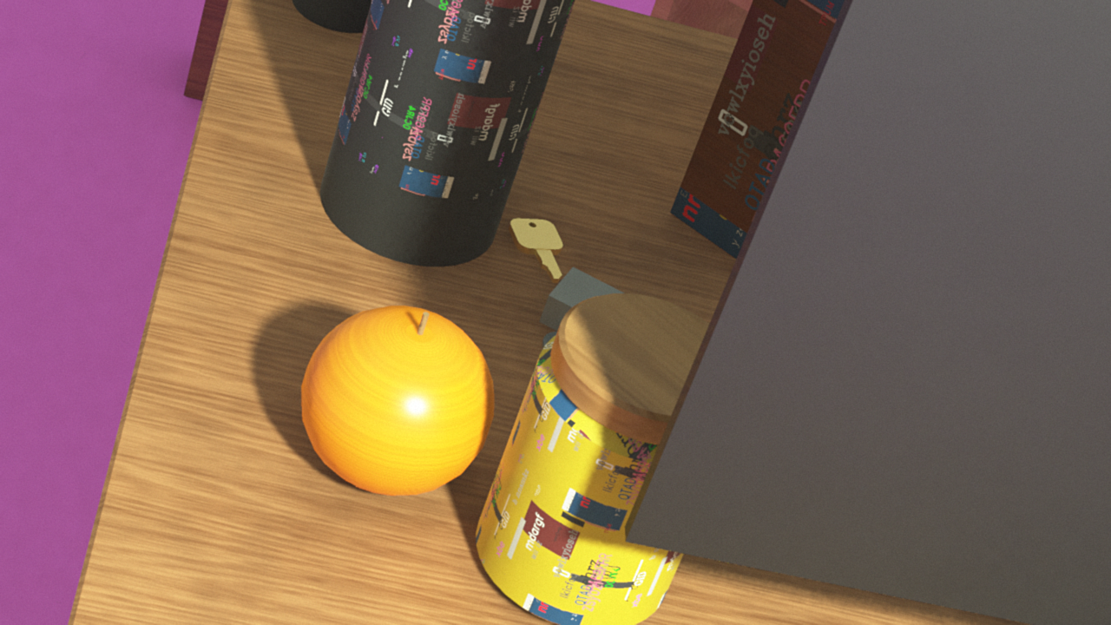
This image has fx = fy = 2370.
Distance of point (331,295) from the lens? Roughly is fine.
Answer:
approximately 42 in
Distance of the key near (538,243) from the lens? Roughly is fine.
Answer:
approximately 45 in
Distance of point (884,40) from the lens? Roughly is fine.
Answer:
approximately 29 in
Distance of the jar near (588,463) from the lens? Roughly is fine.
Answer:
approximately 35 in
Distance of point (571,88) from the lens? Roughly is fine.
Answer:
approximately 50 in
